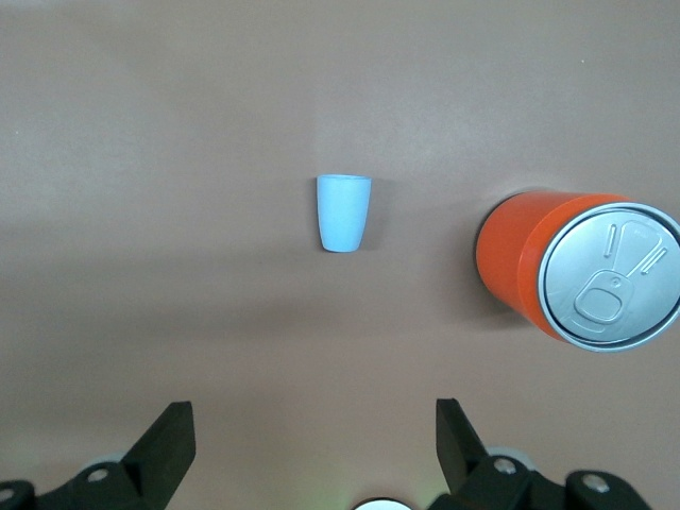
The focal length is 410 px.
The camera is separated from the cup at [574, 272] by 449 millimeters.
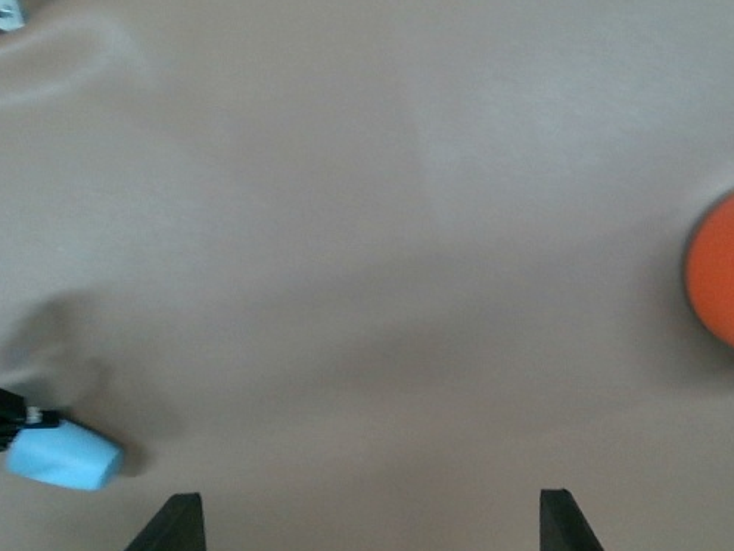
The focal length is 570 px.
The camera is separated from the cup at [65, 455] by 702 millimeters.
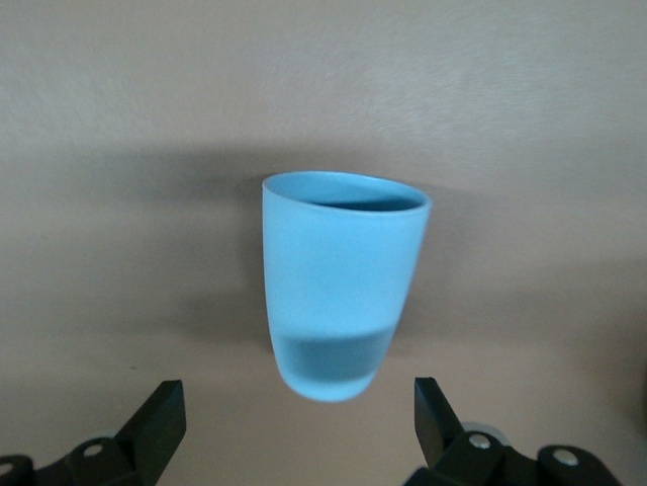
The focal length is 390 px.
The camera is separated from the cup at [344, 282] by 180 millimeters.
